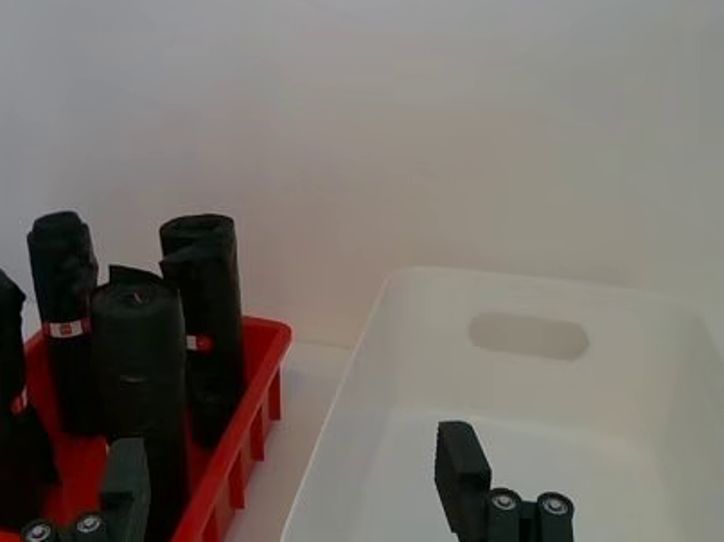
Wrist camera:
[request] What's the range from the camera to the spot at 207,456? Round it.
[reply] It's about 47 centimeters away.
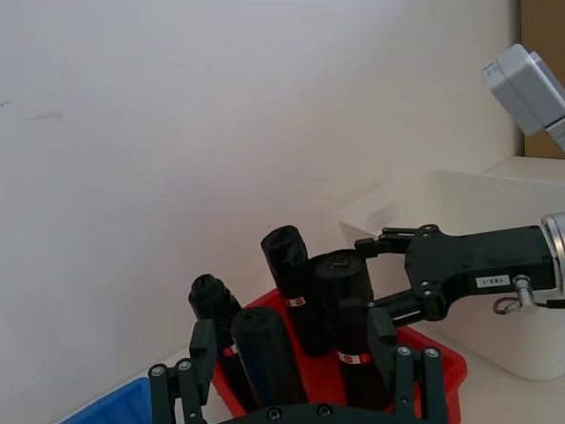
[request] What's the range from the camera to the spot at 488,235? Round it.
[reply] It's about 28 centimeters away.
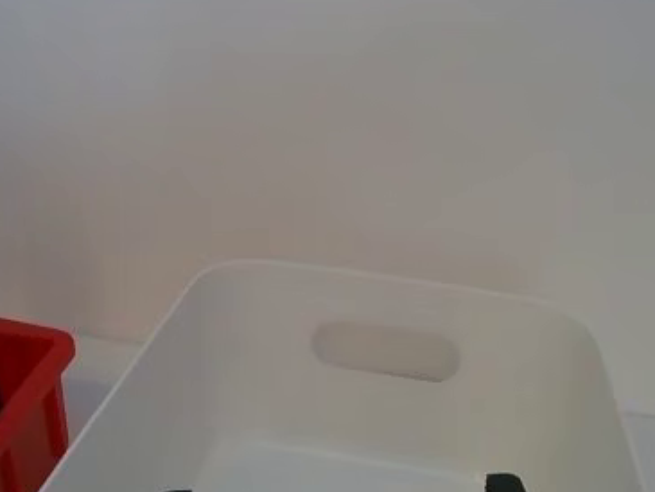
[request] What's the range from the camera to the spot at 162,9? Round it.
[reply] It's about 38 centimeters away.
